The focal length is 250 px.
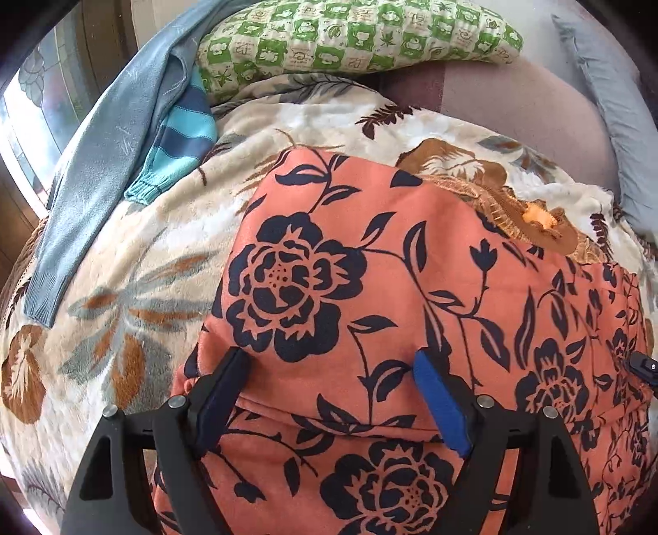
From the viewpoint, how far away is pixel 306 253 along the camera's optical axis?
0.132 metres

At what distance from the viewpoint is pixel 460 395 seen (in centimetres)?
7.4

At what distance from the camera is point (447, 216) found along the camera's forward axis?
0.467 ft

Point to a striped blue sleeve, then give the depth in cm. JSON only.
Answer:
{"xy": [180, 136], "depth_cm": 24.1}

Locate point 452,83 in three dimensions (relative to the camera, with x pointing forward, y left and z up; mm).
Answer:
(278, -203, 326)

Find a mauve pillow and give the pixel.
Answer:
(514, 103)

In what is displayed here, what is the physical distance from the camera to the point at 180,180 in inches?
7.99

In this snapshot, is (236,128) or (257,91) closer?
(236,128)

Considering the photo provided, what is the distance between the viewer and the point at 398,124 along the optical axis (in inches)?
11.44

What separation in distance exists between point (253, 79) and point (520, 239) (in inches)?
15.29

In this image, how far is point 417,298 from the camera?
0.125 m

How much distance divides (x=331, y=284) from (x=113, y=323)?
0.520ft

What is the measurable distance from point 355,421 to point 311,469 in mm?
31

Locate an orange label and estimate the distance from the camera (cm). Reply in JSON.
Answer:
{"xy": [538, 216], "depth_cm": 18.0}

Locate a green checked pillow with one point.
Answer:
[353, 33]

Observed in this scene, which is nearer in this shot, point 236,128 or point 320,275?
point 320,275

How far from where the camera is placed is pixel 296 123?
26.1 centimetres

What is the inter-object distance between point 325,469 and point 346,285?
0.298ft

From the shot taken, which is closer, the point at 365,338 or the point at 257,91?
the point at 365,338

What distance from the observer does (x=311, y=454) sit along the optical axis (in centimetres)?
9.6

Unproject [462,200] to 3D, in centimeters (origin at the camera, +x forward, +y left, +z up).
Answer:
(16.9, -10.5, 6.4)
